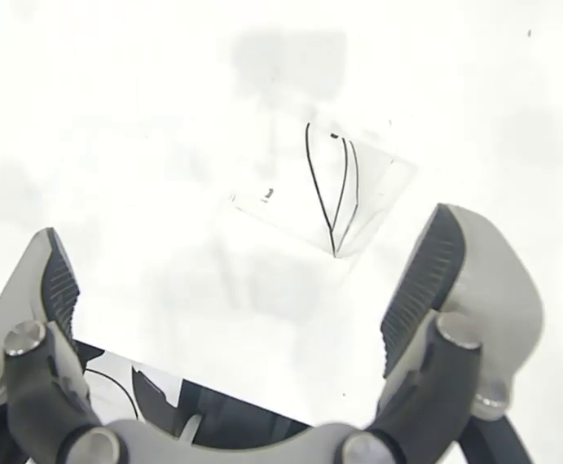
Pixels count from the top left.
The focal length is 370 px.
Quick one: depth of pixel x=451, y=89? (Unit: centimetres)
21.5 cm
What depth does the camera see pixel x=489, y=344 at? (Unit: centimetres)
7.9 cm
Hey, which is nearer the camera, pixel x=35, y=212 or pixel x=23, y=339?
Pixel x=23, y=339
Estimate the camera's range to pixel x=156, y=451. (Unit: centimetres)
6.1 cm
